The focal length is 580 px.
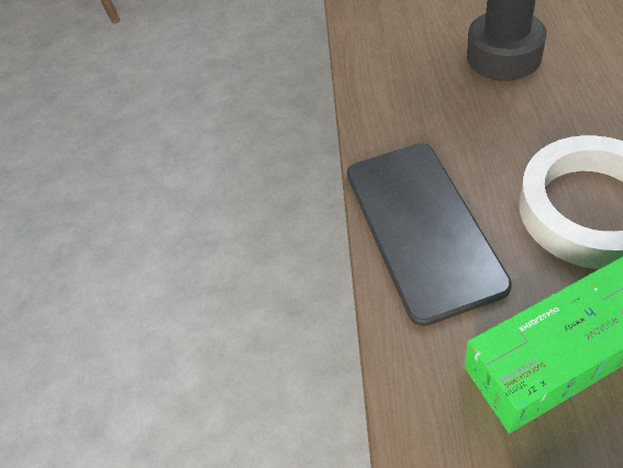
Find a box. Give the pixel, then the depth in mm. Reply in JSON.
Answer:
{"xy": [603, 321], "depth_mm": 323}

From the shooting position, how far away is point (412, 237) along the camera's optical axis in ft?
1.367

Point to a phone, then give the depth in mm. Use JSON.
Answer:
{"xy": [426, 235], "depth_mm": 416}

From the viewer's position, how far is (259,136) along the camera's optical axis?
4.593 ft

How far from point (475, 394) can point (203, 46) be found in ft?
4.931

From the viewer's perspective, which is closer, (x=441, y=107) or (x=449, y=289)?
(x=449, y=289)

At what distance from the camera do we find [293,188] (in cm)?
128.6

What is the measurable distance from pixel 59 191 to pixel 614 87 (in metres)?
1.245

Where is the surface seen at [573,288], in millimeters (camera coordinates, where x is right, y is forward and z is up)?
(158, 338, -33)

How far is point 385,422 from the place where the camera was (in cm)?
35.2

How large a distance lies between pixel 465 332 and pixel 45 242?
1.151 metres

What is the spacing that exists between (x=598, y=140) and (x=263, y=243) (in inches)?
33.67

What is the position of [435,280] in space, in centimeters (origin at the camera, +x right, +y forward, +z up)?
(8.6, 39.3, -3.2)

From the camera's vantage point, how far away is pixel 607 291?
33.3 cm

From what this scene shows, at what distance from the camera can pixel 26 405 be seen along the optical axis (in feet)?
3.558

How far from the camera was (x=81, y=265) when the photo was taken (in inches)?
49.33

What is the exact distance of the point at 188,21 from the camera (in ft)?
5.711
